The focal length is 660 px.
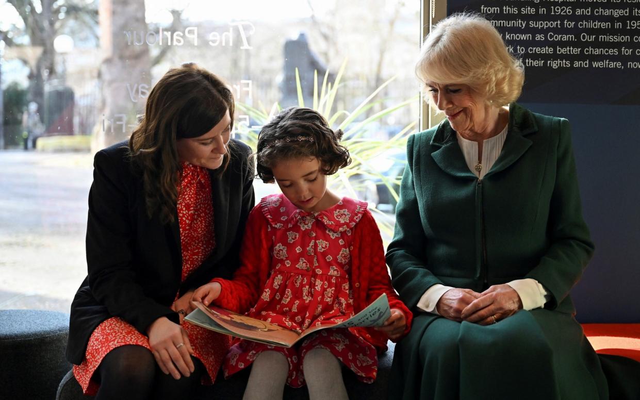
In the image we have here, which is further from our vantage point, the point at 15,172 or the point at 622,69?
the point at 15,172

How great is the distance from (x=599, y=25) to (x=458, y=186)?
121 cm

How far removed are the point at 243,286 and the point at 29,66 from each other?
6.98ft

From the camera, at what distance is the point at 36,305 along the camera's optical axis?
3631mm

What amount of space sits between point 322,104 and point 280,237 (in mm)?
1231

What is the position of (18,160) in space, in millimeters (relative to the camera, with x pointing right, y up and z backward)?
(-1641, 215, -3598)

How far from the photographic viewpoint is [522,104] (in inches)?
113

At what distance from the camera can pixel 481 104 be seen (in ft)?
7.12

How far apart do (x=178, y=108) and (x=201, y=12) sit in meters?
1.45

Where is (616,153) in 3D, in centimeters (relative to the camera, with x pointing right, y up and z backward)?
(129, 20, -288)

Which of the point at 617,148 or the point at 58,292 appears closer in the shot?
the point at 617,148

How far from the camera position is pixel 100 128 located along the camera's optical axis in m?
3.45

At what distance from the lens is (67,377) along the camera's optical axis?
2.14 meters

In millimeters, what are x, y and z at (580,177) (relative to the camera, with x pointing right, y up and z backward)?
(1144, 101, -2898)

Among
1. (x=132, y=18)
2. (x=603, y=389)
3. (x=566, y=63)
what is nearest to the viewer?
(x=603, y=389)

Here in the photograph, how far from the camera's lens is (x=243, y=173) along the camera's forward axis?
89.8 inches

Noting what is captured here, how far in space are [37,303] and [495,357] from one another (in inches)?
108

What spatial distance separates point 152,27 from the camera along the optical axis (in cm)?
334

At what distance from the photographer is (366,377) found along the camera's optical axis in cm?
202

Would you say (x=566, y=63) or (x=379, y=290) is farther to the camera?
(x=566, y=63)

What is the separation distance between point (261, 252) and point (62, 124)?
1832 mm

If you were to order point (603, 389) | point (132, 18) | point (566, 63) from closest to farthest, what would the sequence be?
point (603, 389) < point (566, 63) < point (132, 18)

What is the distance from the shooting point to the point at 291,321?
2.06 m
